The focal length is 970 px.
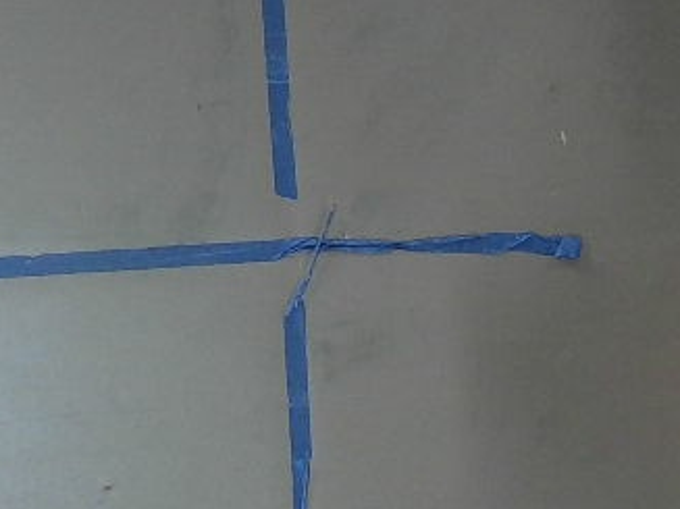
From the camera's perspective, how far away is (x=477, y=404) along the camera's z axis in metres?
0.458

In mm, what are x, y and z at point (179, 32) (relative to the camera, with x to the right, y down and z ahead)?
(-72, -100, 433)

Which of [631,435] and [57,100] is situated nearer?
[57,100]

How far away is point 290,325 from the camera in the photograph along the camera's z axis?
1.474ft

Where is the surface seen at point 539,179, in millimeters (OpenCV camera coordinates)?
(92, -35, 448)

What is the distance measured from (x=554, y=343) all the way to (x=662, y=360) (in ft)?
0.172

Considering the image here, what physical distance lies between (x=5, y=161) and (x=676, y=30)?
0.311 m

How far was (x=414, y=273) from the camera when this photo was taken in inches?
17.71

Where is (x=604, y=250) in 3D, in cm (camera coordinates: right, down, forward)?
(12.3, -0.2, 45.3)

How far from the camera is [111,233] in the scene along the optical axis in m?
0.441

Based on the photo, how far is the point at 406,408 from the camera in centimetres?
45.6

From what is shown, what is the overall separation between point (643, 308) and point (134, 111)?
253 mm

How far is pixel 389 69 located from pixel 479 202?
7.3 cm

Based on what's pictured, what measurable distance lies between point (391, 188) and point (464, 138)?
4.0 cm

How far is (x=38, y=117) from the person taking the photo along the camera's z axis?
43.4 centimetres

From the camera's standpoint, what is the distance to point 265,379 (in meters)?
0.452

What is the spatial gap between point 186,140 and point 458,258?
0.137m

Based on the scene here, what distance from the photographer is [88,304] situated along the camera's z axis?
0.444 m

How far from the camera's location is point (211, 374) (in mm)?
450
